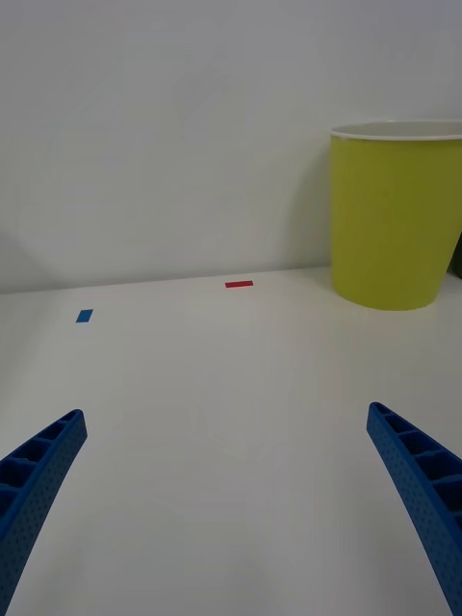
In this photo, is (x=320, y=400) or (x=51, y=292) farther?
(x=51, y=292)

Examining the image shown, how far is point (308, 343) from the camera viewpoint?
480 mm

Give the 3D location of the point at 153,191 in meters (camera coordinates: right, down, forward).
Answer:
(-0.119, -0.187, 0.592)

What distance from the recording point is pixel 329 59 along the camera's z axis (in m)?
0.523

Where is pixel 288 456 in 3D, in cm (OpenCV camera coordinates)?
(5.1, 12.7, 32.8)

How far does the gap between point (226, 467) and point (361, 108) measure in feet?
1.743

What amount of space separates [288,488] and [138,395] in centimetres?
18.9

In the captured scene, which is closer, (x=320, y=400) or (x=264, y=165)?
(x=320, y=400)

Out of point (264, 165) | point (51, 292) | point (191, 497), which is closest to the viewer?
point (191, 497)

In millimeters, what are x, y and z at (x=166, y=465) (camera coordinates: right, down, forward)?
(-54, 135, 328)

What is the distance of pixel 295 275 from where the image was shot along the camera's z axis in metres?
0.655

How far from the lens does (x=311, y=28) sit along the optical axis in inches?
19.81

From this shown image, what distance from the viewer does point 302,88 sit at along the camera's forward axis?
537mm

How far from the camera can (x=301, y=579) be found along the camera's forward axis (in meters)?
0.243

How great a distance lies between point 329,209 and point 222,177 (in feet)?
0.614

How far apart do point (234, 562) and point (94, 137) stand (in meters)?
0.550

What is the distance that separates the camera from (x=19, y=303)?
62.9cm

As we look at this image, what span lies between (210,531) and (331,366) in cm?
22.9

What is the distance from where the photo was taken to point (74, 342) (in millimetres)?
513

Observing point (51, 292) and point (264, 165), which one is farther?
point (51, 292)

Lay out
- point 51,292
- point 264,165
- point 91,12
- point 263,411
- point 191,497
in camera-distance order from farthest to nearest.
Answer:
point 51,292
point 264,165
point 91,12
point 263,411
point 191,497

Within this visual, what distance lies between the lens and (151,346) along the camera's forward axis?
0.493 meters

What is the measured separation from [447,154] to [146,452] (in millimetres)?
435
